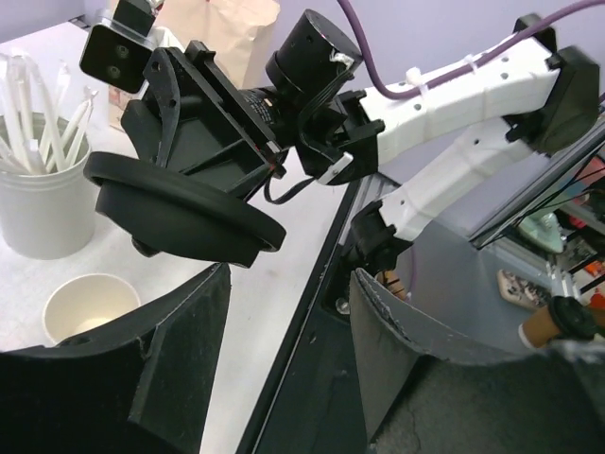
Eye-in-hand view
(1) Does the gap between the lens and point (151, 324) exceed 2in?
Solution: Yes.
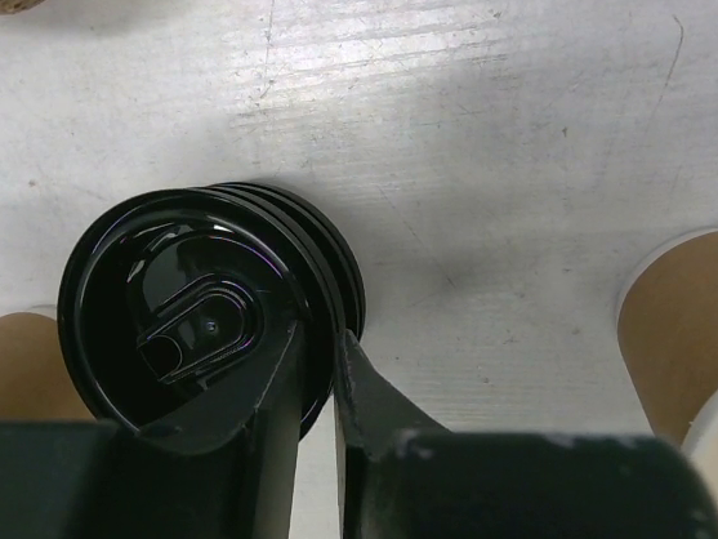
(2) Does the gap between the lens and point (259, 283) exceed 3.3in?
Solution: Yes.
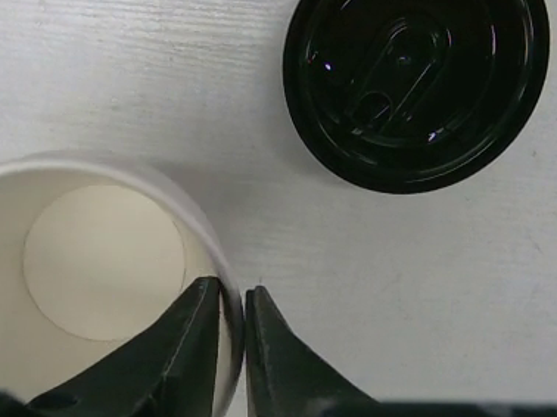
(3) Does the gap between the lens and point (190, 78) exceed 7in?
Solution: Yes.
